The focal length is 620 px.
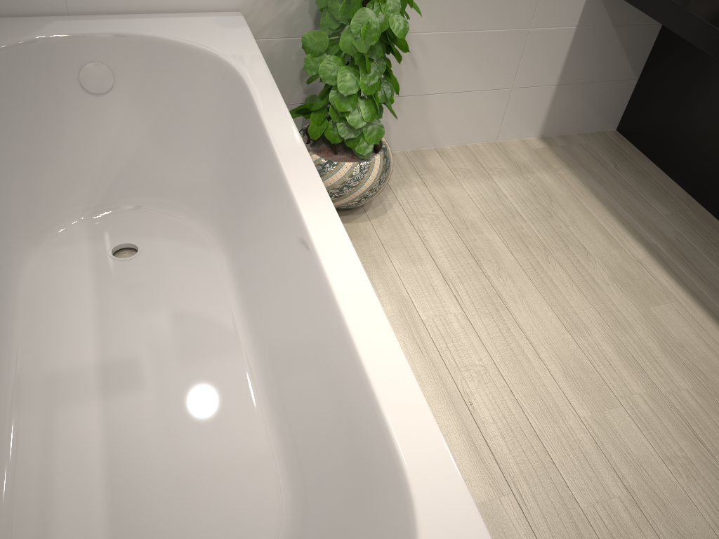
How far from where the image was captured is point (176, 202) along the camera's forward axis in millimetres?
2297

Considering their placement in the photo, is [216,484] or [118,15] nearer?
[216,484]

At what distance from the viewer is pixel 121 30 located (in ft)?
6.47

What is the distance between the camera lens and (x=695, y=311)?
2.28 metres

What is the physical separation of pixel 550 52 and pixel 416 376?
166 centimetres

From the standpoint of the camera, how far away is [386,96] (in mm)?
2219

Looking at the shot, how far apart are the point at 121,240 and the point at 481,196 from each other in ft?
4.78

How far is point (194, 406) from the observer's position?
1719 mm

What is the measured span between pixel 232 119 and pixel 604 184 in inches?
69.3

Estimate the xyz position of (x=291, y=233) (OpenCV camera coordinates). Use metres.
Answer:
(-0.16, -0.04, 1.47)

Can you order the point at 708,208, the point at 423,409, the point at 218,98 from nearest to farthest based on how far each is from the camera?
the point at 423,409 < the point at 218,98 < the point at 708,208

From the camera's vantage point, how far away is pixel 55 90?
1989 mm

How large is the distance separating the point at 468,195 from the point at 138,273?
1377 mm

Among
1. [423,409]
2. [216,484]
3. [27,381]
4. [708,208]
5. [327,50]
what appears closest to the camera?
[423,409]

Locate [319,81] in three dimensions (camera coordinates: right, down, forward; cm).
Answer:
(-14, -60, 224)

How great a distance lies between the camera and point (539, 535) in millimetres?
1599

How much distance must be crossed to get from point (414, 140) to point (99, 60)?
1381 mm

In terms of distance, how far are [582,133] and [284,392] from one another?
2.26 metres

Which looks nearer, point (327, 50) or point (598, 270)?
point (327, 50)

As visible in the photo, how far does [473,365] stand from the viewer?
78.2 inches

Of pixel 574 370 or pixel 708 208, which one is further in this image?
pixel 708 208

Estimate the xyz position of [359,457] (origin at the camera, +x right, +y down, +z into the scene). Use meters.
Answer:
(0.00, 0.38, 1.14)

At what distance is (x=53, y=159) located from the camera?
6.84ft
